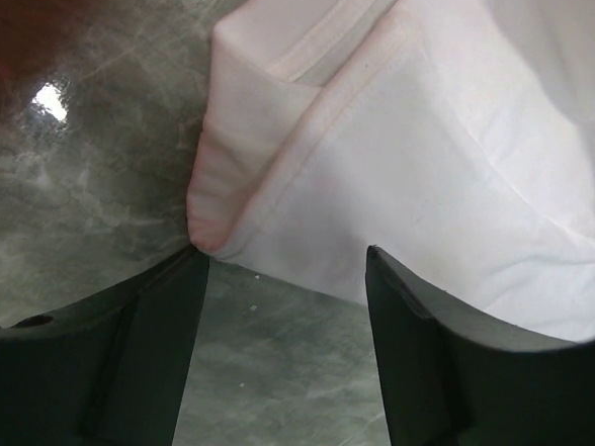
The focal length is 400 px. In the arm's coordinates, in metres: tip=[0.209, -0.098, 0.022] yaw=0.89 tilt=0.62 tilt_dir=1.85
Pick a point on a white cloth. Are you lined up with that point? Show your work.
White cloth: pixel (441, 124)
Going straight down, the gripper lands at: (279, 243)
Gap right in the image ~ 0.067 m
Gap up in the image ~ 0.043 m
Image right, in the arm's axes = (cos(yaw), sin(yaw)) = (cos(0.89), sin(0.89)) = (0.629, 0.777)
Image up, in the arm's axes = (-sin(yaw), cos(yaw)) = (-0.777, 0.629)
Move = gap right * image right + gap up * image up = 0.067 * (0.629, 0.777) + 0.043 * (-0.777, 0.629) = (0.009, 0.079) m
New position = tip + move = (0.209, -0.098) + (0.009, 0.079) = (0.218, -0.019) m
Length of the move = sqrt(0.009**2 + 0.079**2) = 0.080 m
Lined up (within 0.02 m)? 0.080 >= 0.02, so no
